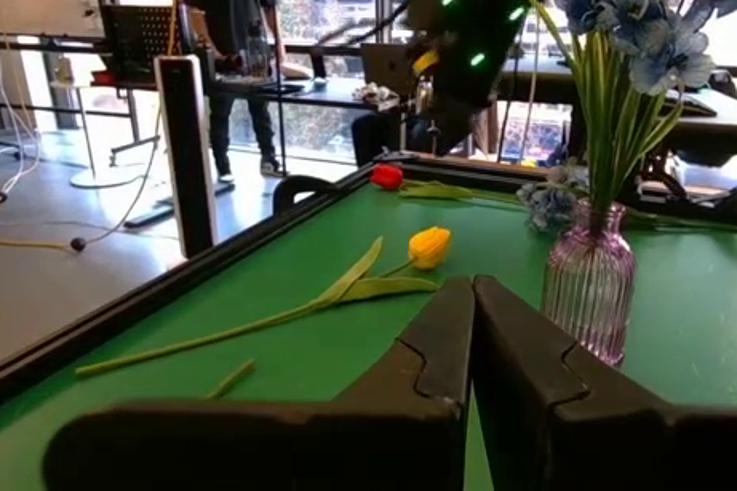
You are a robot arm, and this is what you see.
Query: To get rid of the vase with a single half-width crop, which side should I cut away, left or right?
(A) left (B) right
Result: B
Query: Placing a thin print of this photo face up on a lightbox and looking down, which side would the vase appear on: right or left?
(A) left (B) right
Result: B
